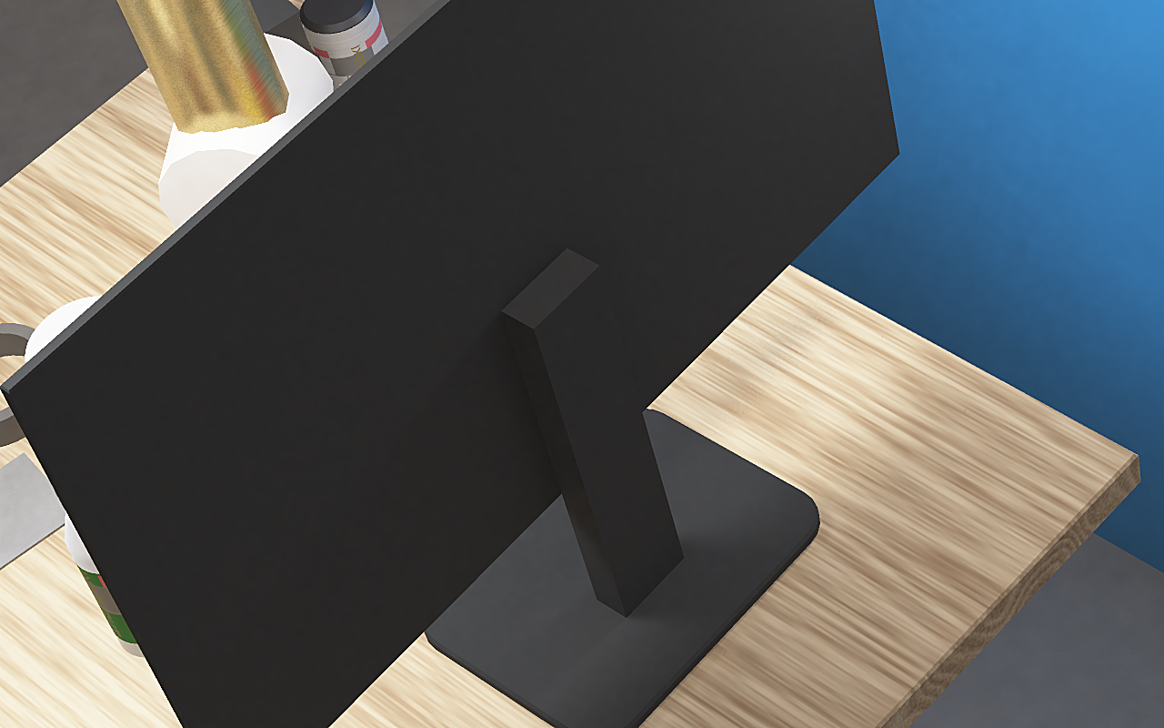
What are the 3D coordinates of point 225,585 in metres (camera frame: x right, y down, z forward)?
(-0.186, 0.116, 1.522)

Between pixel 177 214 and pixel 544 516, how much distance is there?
0.350 m

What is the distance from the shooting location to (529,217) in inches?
62.42

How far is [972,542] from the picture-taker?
1.781 m

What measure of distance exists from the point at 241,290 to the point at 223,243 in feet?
0.110

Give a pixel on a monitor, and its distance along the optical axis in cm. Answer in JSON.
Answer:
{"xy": [465, 362], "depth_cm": 159.7}

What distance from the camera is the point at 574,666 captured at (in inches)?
69.61

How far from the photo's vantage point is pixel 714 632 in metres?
1.764

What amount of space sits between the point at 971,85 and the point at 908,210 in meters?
0.221

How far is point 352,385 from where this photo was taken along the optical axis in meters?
1.531

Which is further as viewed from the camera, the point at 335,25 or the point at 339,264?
the point at 335,25

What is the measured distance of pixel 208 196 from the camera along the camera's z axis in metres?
1.972

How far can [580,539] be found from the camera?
1748mm

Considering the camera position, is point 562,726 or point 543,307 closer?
point 543,307

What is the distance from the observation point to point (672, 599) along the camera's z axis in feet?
5.862

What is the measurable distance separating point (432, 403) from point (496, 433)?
6.9 centimetres

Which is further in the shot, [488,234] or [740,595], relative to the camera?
[740,595]

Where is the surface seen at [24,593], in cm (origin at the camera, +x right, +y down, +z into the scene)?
(-36.6, 15.1, 190.8)
